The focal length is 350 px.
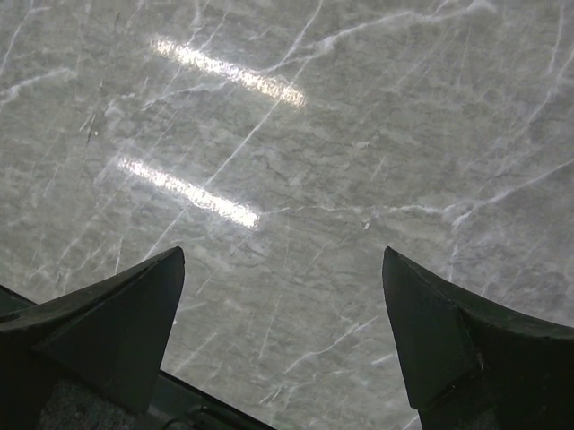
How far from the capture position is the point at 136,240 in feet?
1.397

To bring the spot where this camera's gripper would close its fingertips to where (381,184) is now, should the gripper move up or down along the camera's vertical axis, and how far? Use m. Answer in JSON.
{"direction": "up", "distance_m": 0.048}

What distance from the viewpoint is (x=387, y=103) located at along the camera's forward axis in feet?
1.124

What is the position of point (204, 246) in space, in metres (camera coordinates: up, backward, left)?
(-0.039, -0.409, 0.104)

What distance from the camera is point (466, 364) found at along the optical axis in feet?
0.247

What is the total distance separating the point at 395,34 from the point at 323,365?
1.176ft

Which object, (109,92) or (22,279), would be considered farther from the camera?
(22,279)

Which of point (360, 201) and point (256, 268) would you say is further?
point (256, 268)

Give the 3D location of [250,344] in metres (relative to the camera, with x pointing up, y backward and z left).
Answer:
(-0.156, -0.419, 0.051)

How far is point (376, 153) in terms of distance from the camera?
352 mm

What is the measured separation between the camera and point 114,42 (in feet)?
1.272

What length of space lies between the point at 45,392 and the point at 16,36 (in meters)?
0.504

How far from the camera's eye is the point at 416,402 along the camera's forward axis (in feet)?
0.354

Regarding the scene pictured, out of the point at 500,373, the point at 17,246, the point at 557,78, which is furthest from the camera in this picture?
the point at 17,246

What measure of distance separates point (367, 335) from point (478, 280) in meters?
0.129

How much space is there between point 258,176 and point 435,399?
12.24 inches

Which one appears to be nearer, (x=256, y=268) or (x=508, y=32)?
(x=508, y=32)

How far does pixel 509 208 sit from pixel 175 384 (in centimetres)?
44.0

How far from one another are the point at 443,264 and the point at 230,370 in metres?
0.279

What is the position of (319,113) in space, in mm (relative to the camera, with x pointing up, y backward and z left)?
(101, -357, -26)

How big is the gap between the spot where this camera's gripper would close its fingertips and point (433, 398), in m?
0.077

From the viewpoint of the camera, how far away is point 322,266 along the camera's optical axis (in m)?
0.384

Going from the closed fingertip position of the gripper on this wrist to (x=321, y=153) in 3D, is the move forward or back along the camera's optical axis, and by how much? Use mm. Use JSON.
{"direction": "forward", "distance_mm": 214}

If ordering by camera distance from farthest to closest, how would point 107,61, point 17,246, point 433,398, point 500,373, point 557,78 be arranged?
1. point 17,246
2. point 107,61
3. point 557,78
4. point 433,398
5. point 500,373

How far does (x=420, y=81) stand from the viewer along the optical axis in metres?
0.333

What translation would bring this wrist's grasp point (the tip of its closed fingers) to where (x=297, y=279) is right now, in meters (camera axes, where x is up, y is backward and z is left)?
(-0.055, -0.243, -0.009)

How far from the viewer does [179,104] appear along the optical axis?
0.385 metres
